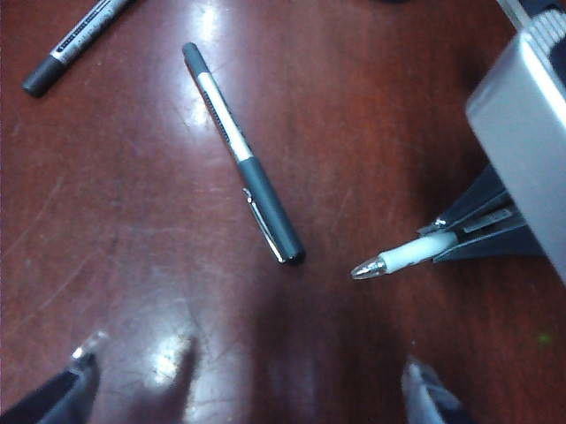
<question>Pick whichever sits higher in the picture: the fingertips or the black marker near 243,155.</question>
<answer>The black marker near 243,155 is higher in the picture.</answer>
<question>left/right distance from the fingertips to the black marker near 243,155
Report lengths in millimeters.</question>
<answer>16 mm left, roughly.</answer>
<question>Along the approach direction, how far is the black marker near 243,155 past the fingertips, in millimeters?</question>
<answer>About 132 mm along the axis.</answer>
